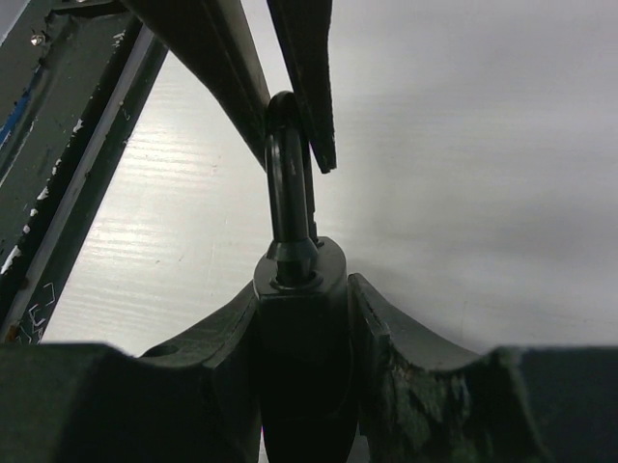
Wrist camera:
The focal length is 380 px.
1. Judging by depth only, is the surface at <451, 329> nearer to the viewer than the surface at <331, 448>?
nope
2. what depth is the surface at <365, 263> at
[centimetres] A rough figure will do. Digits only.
16
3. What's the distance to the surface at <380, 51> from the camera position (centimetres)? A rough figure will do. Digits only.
20
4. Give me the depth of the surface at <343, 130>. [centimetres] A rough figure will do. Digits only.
19
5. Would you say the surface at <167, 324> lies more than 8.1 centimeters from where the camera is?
yep
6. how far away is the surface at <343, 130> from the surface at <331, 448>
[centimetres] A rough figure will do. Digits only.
14
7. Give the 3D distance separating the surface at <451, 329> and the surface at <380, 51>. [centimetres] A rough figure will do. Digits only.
15
